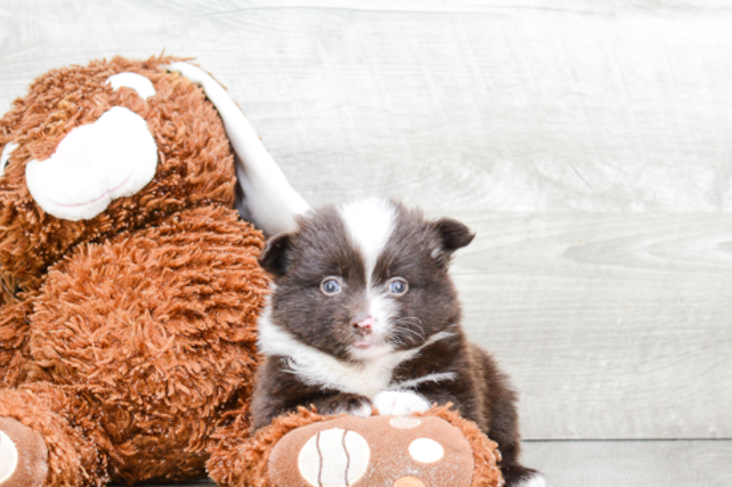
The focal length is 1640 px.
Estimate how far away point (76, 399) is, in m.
0.932
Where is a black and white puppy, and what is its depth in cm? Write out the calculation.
Position in the image: (378, 326)
Endpoints: (272, 238), (543, 478)
Apparent size = sqrt((543 - 272)^2 + (478 - 238)^2) = 362 px
Real size ≈ 19.6 cm
Distance from the camera = focal length * real size / apparent size = 1640 * 19.6 / 362 = 88.8 cm
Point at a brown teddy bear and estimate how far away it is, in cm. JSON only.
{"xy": [109, 324], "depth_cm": 92.9}
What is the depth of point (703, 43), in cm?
109.3
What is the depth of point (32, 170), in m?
0.917
